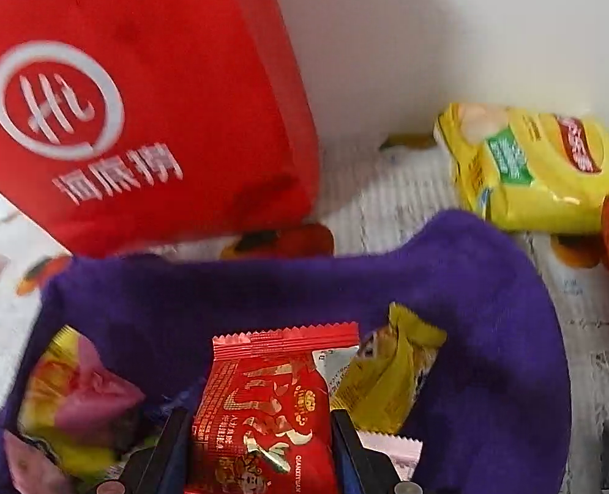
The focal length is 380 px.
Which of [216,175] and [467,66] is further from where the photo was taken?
[467,66]

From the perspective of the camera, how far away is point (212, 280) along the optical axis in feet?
0.73

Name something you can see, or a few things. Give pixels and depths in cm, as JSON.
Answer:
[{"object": "purple cloth", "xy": [466, 335], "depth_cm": 18.5}, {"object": "red sachet", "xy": [267, 446], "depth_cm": 8.8}]

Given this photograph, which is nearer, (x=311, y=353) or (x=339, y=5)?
(x=311, y=353)

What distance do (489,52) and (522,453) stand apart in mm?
275

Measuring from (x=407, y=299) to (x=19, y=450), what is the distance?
23.8 centimetres

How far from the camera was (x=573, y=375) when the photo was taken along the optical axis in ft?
0.57

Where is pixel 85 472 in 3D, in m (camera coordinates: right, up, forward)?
(-0.120, -0.121, 0.154)

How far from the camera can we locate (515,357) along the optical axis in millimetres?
159

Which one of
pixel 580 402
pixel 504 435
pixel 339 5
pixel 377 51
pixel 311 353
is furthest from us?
pixel 377 51

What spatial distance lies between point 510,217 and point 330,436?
184 mm

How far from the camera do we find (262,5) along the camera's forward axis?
17.5cm

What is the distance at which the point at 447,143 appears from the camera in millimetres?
260

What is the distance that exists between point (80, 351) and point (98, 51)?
6.84 inches

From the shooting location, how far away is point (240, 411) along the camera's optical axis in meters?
0.10

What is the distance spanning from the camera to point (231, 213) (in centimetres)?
24.9

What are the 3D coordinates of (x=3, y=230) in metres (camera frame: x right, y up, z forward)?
(-0.387, 0.044, 0.380)

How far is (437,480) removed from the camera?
5.99 inches
